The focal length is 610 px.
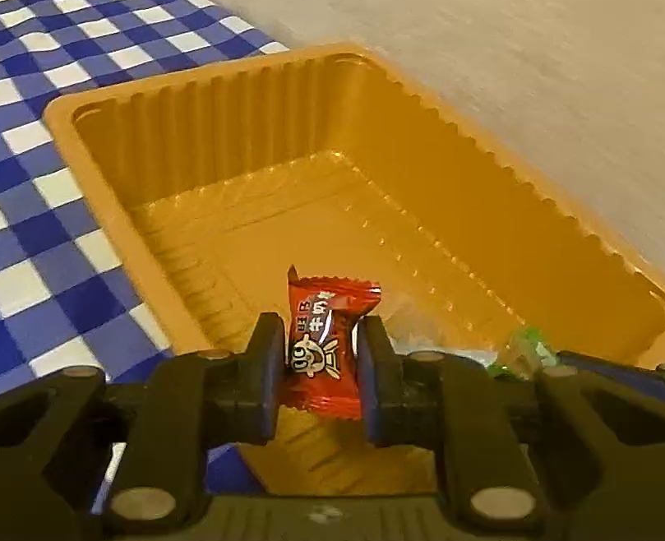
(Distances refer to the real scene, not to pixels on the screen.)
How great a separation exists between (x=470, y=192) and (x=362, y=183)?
76 millimetres

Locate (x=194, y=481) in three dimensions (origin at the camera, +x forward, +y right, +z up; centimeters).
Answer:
(6.9, -1.6, -2.5)

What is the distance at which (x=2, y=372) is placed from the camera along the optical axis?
0.24 m

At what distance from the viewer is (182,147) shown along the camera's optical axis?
329 mm

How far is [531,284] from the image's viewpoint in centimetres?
32.4

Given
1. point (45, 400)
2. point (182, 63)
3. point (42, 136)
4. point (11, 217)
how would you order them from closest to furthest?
point (45, 400)
point (11, 217)
point (42, 136)
point (182, 63)

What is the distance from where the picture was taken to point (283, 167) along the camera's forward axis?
38.1 cm

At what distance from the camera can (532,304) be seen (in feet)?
1.07

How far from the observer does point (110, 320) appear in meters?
0.28

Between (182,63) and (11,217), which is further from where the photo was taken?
(182,63)

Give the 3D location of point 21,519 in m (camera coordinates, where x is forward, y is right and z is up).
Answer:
(0.057, -0.033, -0.028)

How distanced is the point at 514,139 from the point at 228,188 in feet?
0.64

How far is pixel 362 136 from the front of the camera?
15.26 inches

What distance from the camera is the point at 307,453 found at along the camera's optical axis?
25.4cm

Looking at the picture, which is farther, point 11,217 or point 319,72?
point 319,72

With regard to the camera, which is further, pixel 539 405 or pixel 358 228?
pixel 358 228

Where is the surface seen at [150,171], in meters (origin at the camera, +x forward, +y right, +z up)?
(0.323, -0.100, 0.053)

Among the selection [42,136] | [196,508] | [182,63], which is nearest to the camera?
[196,508]

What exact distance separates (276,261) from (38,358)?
0.13m

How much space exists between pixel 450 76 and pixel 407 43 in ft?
0.14

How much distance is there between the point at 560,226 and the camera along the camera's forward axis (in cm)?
30.4

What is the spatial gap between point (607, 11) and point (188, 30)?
1.106ft

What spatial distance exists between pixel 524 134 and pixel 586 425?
1.137 ft
